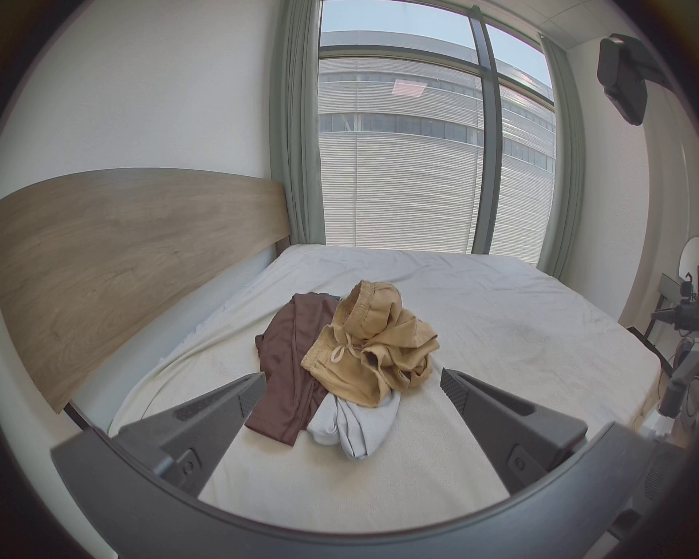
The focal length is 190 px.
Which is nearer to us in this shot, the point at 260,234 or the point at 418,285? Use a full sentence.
In the comparison between the point at 260,234 and the point at 418,285, the closer to the camera is the point at 418,285.
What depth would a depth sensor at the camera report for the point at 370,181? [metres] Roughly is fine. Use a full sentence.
The distance between the lens and the point at 370,181 is 1.36 m.
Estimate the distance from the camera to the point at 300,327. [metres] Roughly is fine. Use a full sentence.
The point at 300,327 is at a depth of 0.45 m.
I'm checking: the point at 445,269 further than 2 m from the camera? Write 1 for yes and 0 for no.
0
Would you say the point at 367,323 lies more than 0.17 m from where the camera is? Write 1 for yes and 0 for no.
1
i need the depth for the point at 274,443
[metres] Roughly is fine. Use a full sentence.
From the lens, the point at 274,443 is about 0.24 m away.
